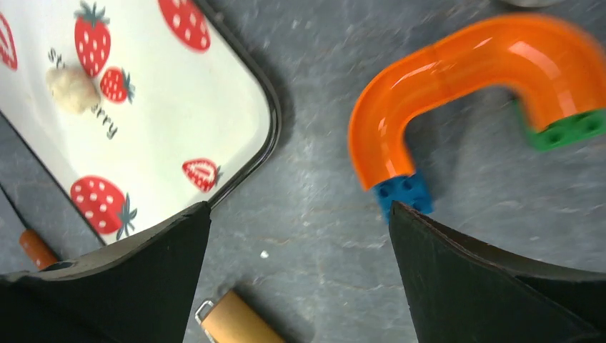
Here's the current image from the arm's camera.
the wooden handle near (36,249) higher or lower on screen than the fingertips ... lower
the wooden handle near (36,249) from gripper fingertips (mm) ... 425
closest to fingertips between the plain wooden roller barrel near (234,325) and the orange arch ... orange arch
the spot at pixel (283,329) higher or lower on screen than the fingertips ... lower
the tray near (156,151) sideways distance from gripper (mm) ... left: 136
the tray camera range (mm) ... 291
